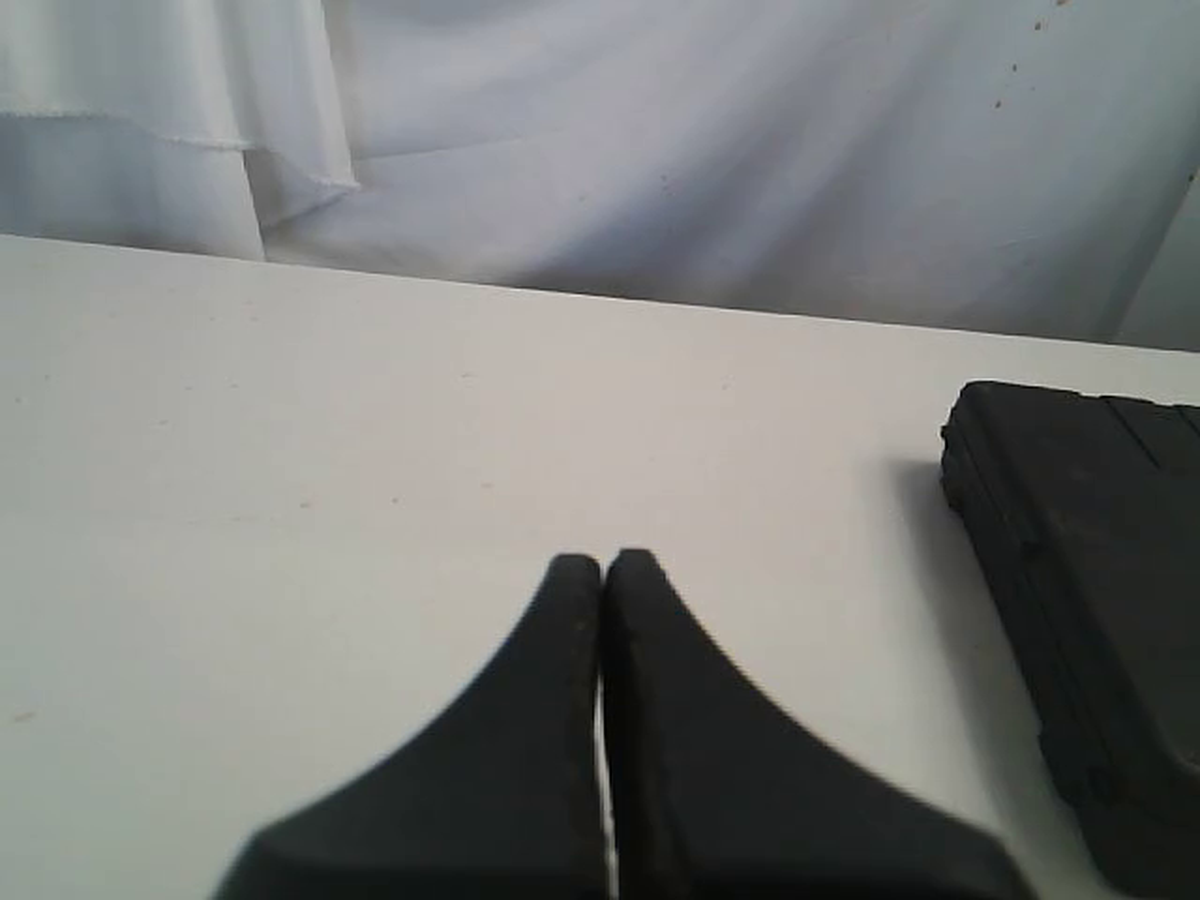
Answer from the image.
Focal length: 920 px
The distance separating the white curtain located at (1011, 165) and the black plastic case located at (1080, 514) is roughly 52.2 centimetres.
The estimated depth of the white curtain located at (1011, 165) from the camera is 81.1 centimetres.
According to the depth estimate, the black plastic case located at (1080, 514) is 38.5 centimetres from the camera.
